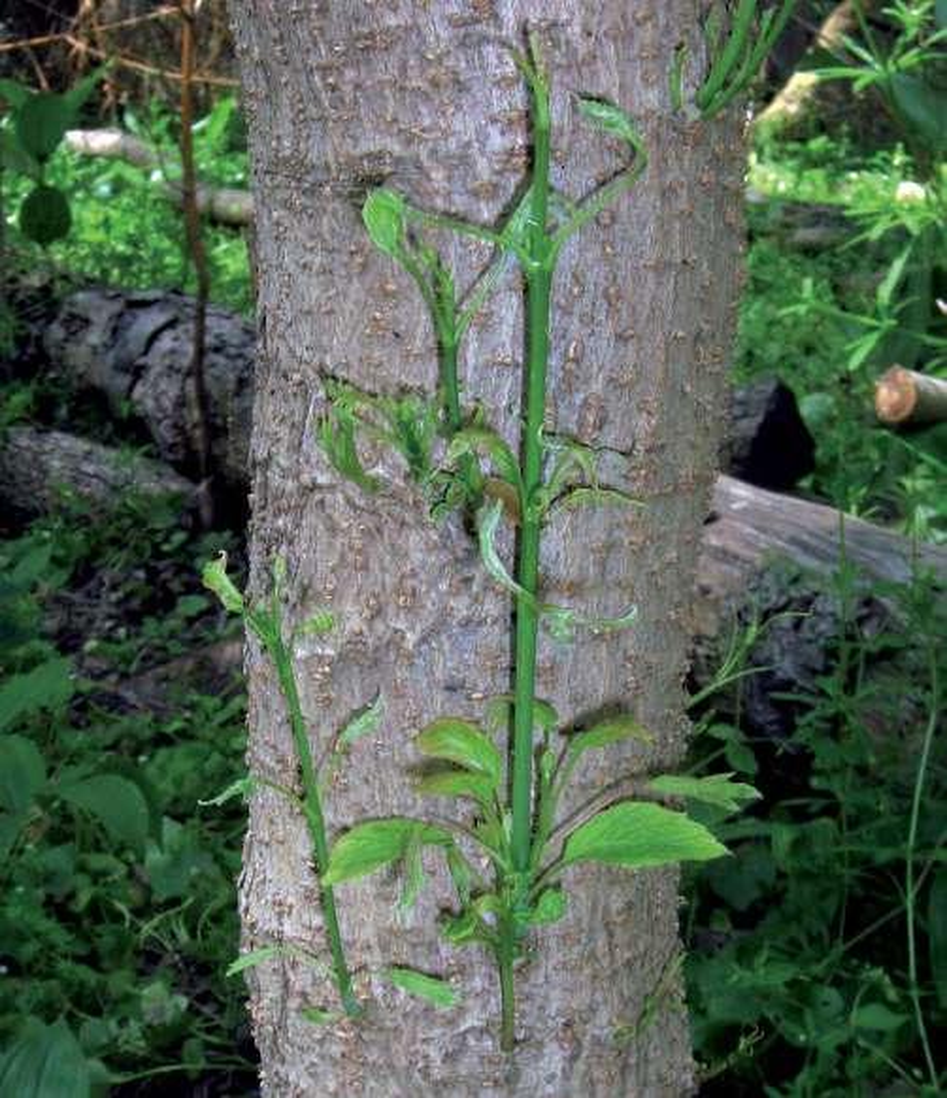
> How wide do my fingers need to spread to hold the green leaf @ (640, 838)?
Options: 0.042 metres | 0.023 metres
0.023 metres
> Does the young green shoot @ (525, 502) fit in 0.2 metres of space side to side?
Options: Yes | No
Yes
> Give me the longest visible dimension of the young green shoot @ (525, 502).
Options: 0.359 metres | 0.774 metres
0.359 metres
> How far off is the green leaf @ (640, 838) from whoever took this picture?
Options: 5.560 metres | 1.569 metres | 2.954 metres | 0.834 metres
0.834 metres
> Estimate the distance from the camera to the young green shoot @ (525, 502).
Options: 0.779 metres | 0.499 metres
0.779 metres
